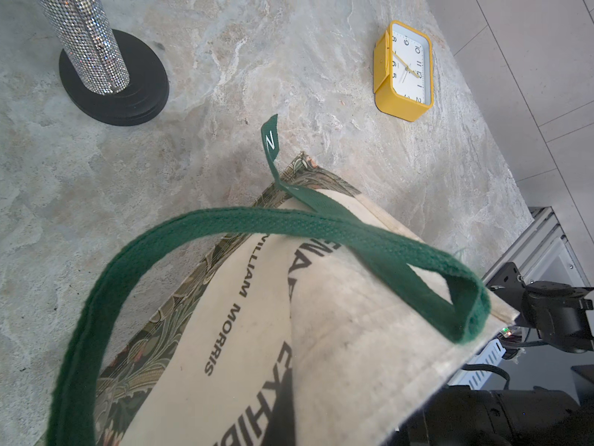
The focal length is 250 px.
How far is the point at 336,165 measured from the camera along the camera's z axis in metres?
0.41

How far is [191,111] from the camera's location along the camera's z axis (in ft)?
1.14

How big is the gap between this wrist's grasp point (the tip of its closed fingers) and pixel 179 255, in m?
0.26

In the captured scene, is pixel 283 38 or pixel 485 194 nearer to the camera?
pixel 283 38

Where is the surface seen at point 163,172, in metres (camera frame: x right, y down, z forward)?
(-0.170, -0.059, 0.321)

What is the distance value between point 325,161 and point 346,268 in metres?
0.34

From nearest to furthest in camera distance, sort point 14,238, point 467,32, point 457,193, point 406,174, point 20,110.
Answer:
point 14,238 < point 20,110 < point 406,174 < point 457,193 < point 467,32

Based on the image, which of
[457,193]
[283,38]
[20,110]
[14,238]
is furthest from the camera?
[457,193]

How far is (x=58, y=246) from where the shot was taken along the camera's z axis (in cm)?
27.3

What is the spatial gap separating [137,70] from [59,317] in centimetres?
27.8

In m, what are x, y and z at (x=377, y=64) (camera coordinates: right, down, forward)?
(0.148, -0.271, 0.466)

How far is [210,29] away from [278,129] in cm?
16.5

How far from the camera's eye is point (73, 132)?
29.7 cm

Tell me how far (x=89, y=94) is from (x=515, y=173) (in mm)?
820

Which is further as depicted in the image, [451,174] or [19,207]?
[451,174]

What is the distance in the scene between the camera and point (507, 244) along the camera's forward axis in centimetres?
52.7

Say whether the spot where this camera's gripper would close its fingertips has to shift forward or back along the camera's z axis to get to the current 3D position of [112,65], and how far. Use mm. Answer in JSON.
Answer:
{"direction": "forward", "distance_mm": 127}

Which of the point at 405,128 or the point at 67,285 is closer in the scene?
the point at 67,285

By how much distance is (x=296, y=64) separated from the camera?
16.51 inches

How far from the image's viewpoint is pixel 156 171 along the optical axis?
0.32 metres

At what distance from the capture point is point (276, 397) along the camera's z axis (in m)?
0.07

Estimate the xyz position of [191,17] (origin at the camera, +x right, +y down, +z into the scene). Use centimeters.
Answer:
(-15.2, -27.5, 37.1)

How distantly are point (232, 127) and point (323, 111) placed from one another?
0.510 feet

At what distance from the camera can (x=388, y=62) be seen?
0.44 m

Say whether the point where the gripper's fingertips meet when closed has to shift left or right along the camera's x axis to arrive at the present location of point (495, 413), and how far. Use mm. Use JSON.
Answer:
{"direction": "right", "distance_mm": 145}

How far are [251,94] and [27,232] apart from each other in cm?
31.1

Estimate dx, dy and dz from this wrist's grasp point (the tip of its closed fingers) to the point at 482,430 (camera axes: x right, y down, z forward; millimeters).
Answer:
(131, 84, 76)
